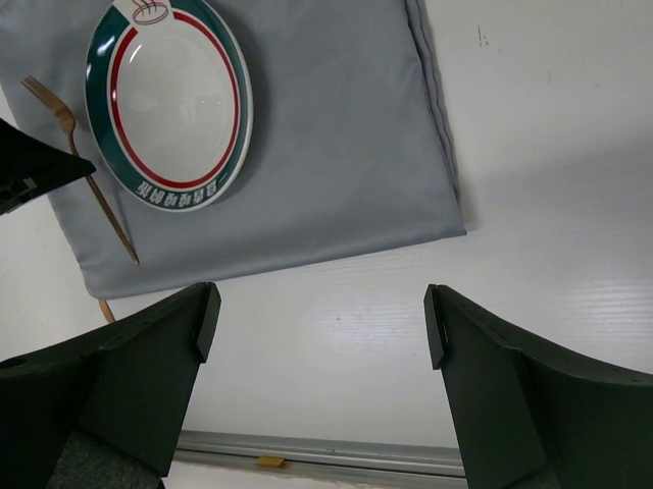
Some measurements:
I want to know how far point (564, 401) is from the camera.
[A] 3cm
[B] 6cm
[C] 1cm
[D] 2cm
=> B
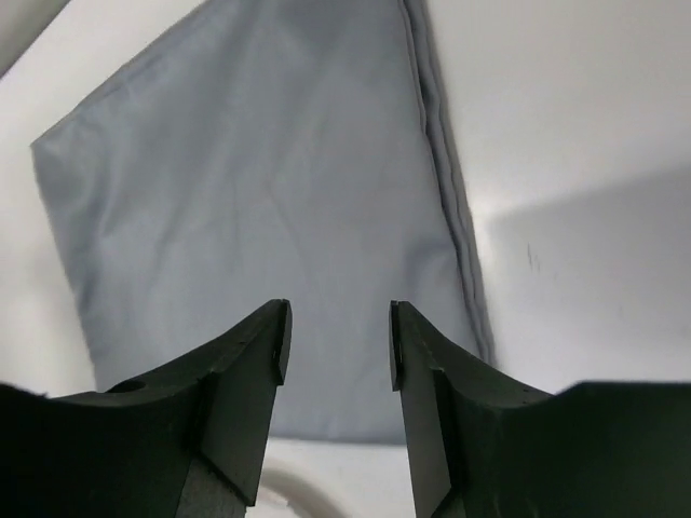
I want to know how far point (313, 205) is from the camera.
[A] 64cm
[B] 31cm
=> B
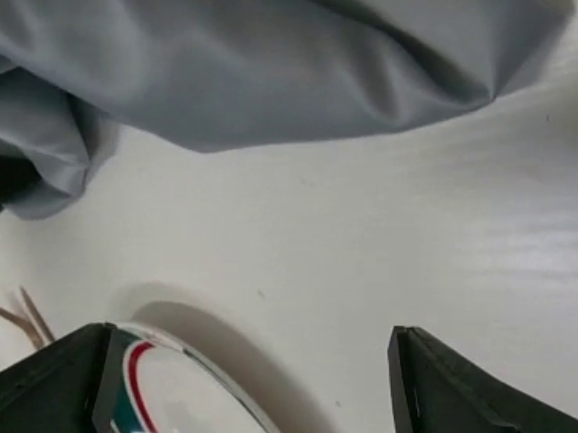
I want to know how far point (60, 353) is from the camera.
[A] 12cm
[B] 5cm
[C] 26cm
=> A
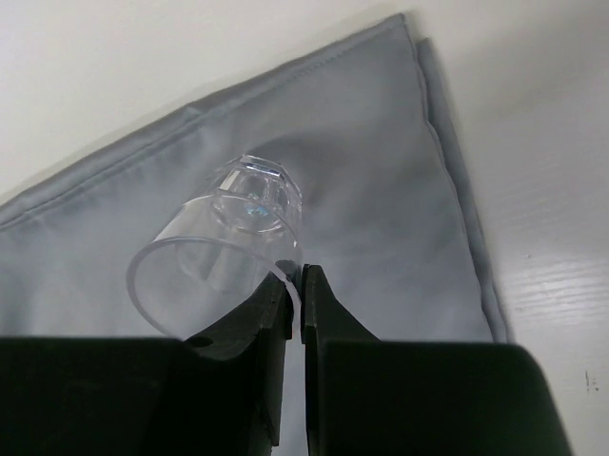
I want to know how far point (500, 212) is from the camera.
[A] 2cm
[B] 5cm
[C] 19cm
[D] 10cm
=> C
